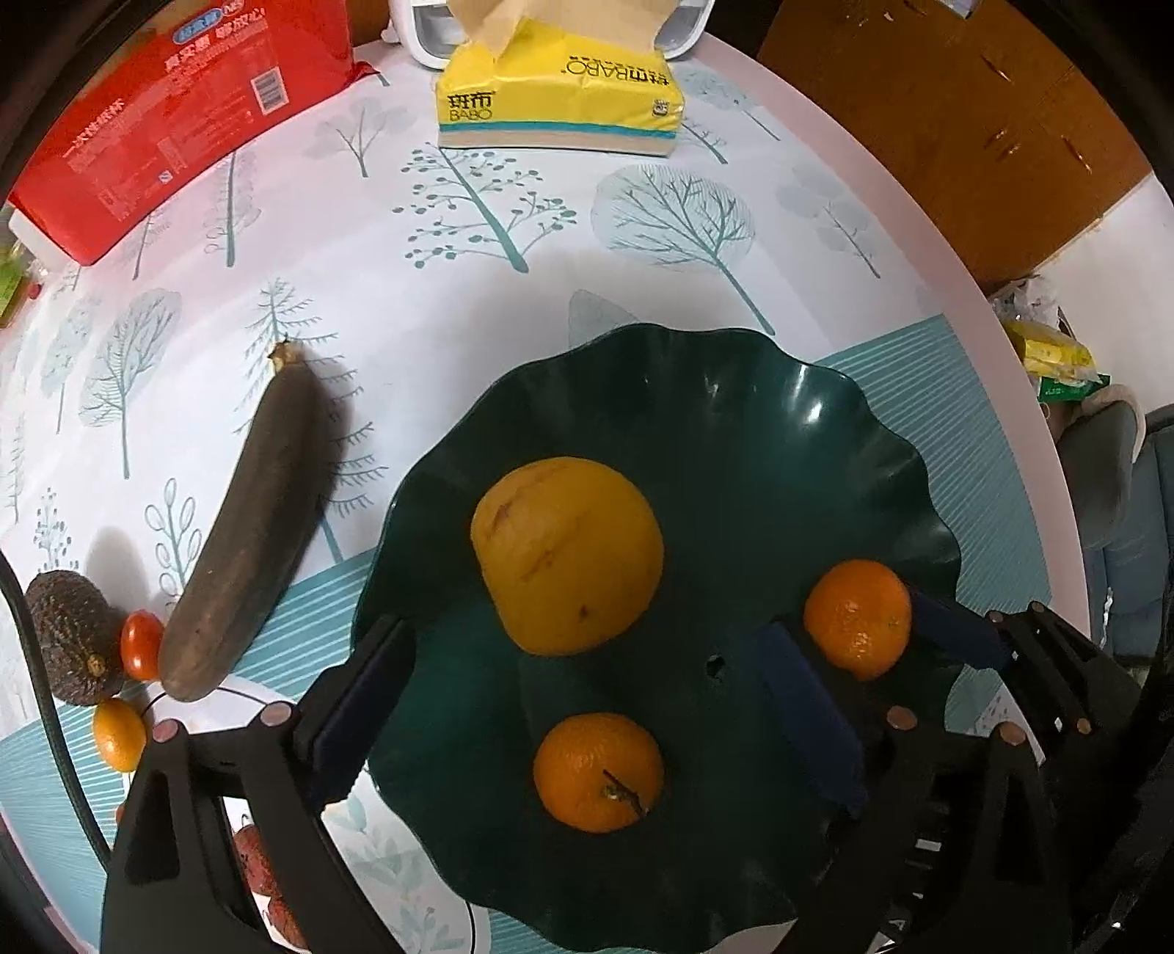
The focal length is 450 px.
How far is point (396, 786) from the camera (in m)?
0.108
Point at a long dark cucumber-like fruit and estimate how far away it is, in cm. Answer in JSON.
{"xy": [250, 529], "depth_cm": 11.5}
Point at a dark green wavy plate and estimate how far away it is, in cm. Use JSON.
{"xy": [734, 412], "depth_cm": 16.1}
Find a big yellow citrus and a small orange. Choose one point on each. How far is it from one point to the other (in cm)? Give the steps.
Big yellow citrus: pixel (569, 555), depth ≈ 10.2 cm
Small orange: pixel (599, 771), depth ≈ 10.6 cm
Difference across the image ≈ 6.2 cm
Depth difference = 10.6 - 10.2 = 0.4 cm
Total distance = √(difference across the image² + depth difference²) = √(6.2² + 0.4²) = 6.2 cm
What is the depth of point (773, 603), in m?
0.155
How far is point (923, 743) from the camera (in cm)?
5.5
